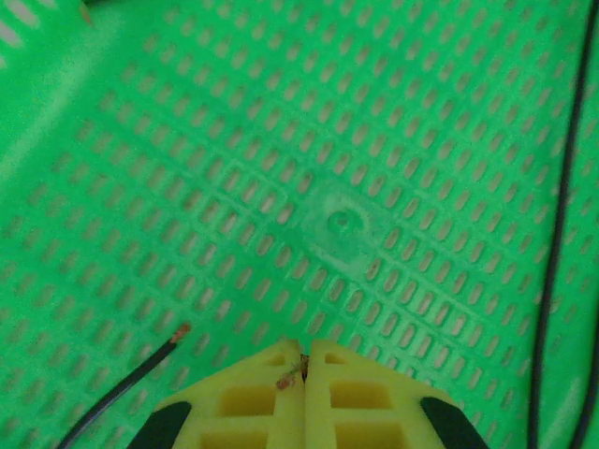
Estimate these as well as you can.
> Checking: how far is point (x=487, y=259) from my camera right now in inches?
4.7 in
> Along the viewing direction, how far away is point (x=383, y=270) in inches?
4.6 in
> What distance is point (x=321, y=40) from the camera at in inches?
4.7 in
